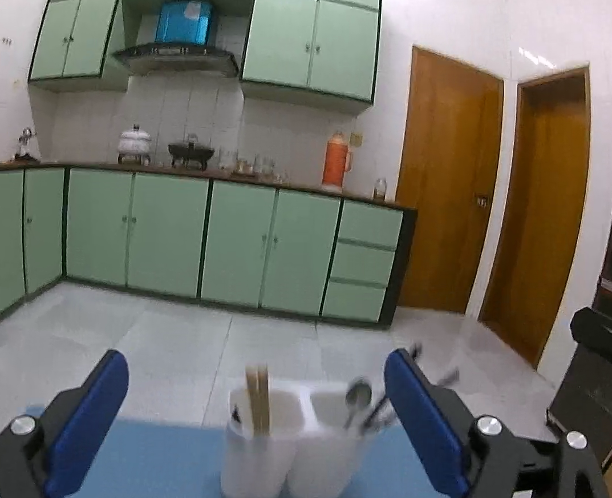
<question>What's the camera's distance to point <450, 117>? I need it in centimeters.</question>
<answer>242.2 centimeters.</answer>
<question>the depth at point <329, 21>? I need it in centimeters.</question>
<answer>177.9 centimeters.</answer>
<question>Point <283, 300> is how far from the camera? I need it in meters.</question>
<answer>2.033 meters.</answer>
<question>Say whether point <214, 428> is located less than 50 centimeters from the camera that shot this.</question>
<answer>Yes.</answer>
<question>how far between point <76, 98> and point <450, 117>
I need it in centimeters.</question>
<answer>289.4 centimeters.</answer>
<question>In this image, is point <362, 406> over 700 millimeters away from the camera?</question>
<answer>No.</answer>
